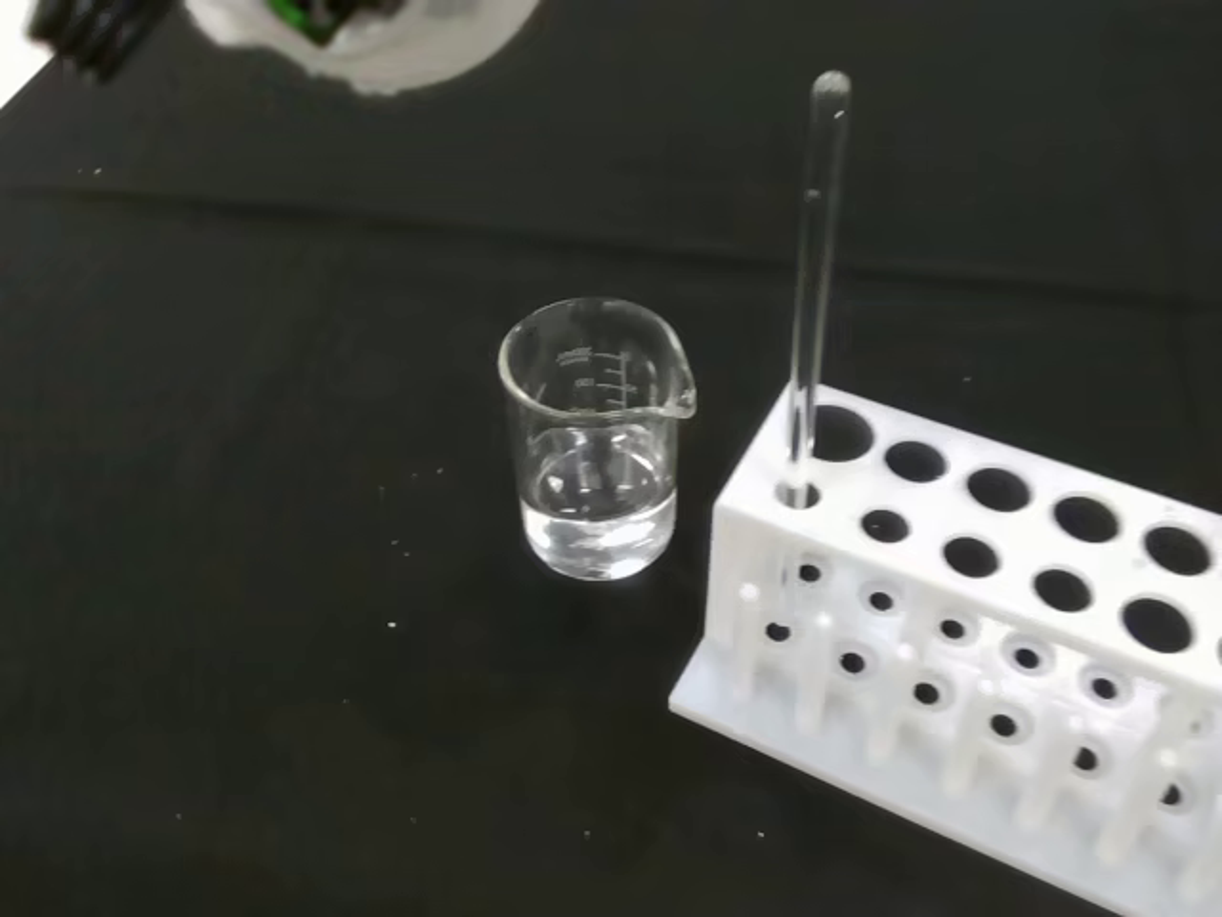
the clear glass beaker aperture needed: 0.06 m
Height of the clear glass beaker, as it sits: 0.10 m
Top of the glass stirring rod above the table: 0.25 m
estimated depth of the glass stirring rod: 0.26 m
